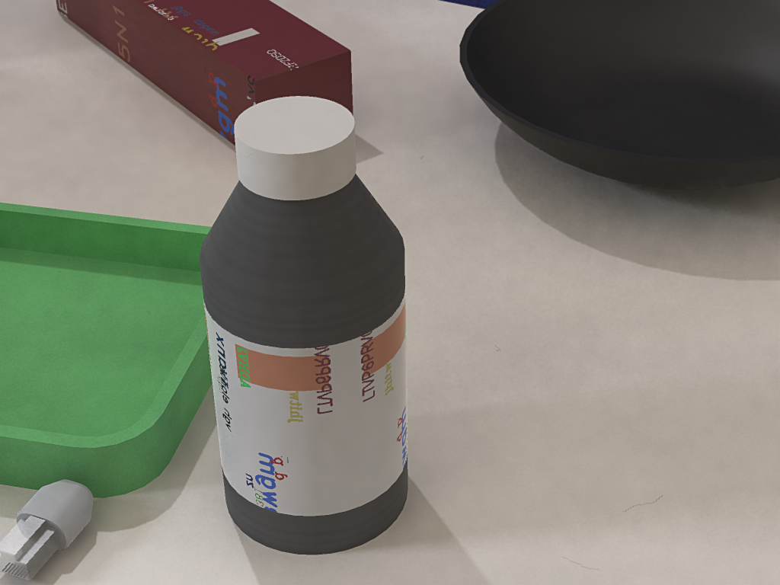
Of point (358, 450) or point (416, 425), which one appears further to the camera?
point (416, 425)

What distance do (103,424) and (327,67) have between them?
7.71 inches

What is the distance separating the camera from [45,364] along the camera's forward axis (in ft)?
1.588

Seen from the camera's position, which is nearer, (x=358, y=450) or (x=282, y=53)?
(x=358, y=450)

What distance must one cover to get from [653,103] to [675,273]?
4.78 inches

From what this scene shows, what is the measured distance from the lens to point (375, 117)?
24.62 inches

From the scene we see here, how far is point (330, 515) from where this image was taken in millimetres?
407

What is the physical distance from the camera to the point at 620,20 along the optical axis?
65.6 centimetres

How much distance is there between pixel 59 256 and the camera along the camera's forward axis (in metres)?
0.537

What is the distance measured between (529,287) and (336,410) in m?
0.152

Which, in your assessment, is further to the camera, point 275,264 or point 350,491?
point 350,491

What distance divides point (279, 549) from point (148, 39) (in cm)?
29.8

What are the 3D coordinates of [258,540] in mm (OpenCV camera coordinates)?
(-37, 70, 419)

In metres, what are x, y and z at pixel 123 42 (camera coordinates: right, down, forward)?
(-0.120, -0.113, 0.665)

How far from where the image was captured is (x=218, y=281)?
374 mm

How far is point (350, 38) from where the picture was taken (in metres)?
0.689

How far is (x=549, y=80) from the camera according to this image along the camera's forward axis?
631 millimetres

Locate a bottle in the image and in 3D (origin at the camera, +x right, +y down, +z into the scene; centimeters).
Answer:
(307,335), at (-2.1, 1.1, 37.1)

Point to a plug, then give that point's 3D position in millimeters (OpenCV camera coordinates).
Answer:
(45, 527), at (-96, 66, 412)
